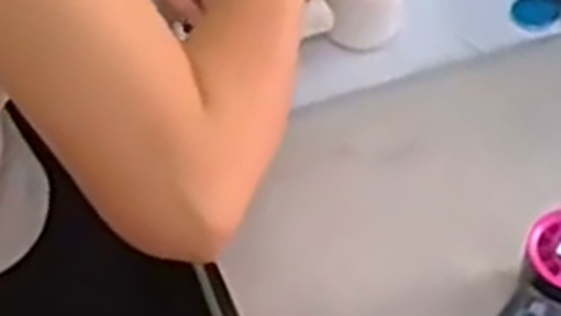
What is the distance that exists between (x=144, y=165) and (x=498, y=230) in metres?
0.253

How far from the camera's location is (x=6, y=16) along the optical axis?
23.39 inches

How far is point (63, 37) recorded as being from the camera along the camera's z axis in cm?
59.5

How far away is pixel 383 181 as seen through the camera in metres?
0.761

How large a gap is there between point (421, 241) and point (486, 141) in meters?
0.098

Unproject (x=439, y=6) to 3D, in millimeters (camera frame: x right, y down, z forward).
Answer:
(116, -111, 891)

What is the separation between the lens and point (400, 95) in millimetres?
818

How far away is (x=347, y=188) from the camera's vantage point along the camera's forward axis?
29.59 inches

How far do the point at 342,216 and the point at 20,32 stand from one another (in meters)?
0.238

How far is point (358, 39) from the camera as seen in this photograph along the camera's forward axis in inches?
33.35

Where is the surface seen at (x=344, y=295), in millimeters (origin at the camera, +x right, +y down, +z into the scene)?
(37, 81, 704)

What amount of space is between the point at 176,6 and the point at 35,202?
16.5 centimetres

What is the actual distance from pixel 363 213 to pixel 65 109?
0.221m

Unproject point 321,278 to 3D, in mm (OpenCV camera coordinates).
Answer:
(24, 71, 708)

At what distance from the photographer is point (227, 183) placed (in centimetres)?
60.0

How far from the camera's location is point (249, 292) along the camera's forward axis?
2.267 ft

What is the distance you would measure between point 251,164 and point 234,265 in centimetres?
10.5

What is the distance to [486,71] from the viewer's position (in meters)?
0.841
